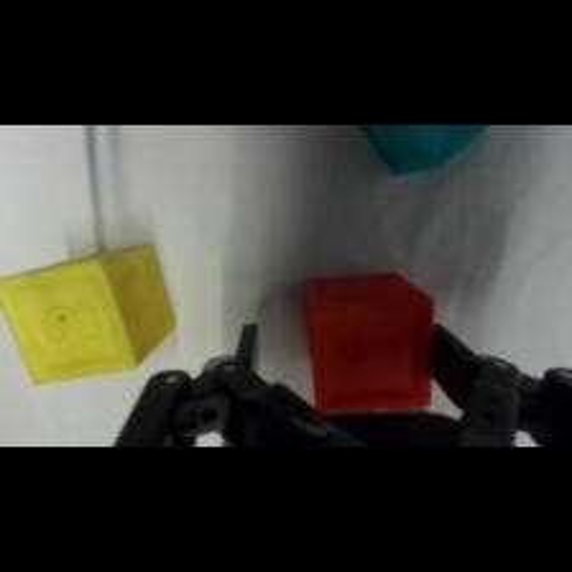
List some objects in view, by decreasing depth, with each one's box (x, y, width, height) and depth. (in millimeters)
1. yellow cube: [0, 245, 174, 138]; 147 mm
2. red cube: [306, 276, 128, 138]; 143 mm
3. teal cube: [363, 125, 127, 49]; 134 mm

